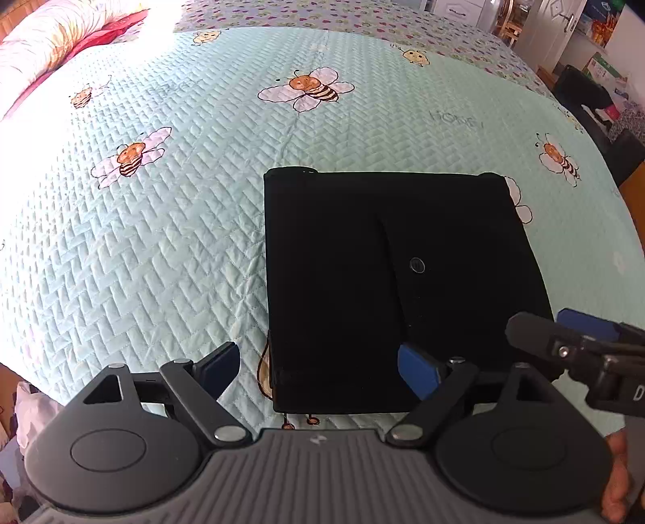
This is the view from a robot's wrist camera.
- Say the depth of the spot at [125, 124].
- 40.9 centimeters
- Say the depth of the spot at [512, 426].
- 5.1 centimeters
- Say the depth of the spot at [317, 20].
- 70.9 centimeters
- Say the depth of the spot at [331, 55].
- 55.2 centimeters
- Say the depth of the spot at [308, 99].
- 44.9 centimeters
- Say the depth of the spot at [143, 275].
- 28.8 centimeters
